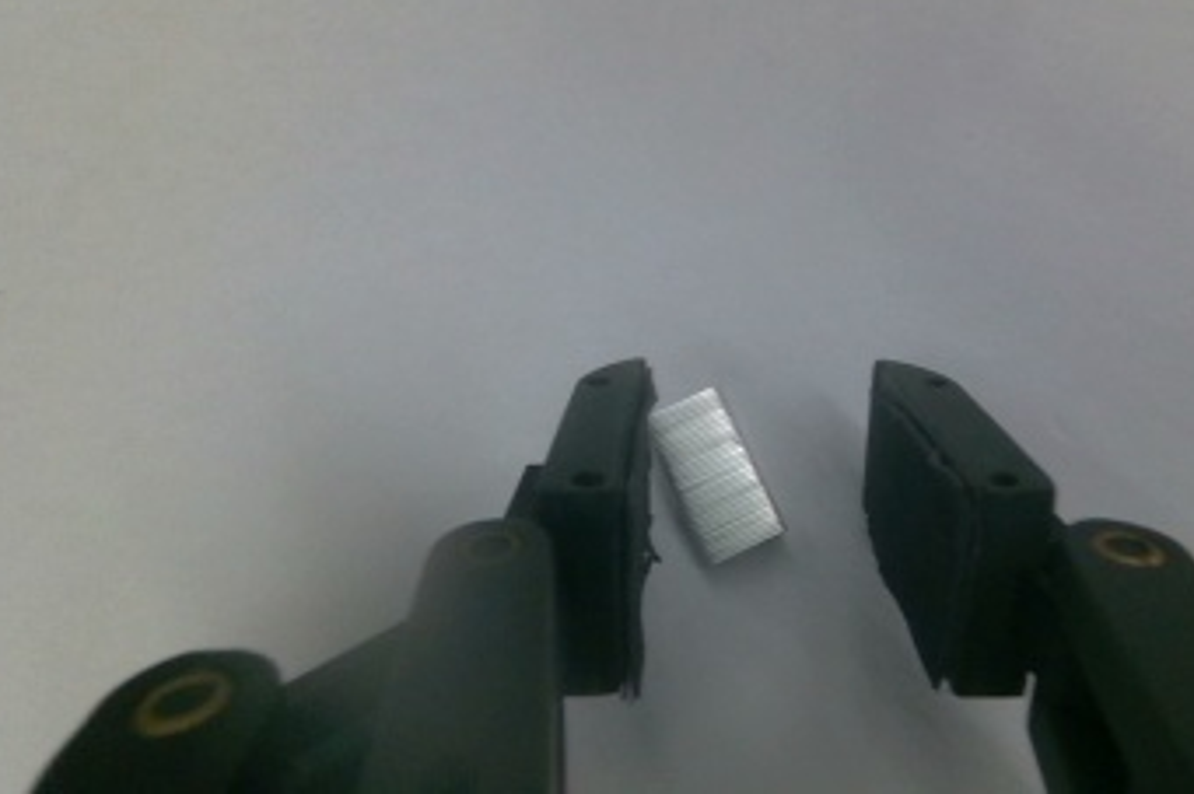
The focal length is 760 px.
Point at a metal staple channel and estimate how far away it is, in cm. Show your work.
Location: (733, 515)
Edges: (680, 403), (746, 546)
Apparent size = sqrt((746 - 680)^2 + (546 - 403)^2) = 157 px
Actual size ≈ 2.5 cm
Distance from the camera = focal length * actual size / apparent size = 760 * 2.5 / 157 = 12.1 cm
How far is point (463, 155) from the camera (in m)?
0.137
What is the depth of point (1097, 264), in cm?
12.9
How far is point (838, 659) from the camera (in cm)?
11.4
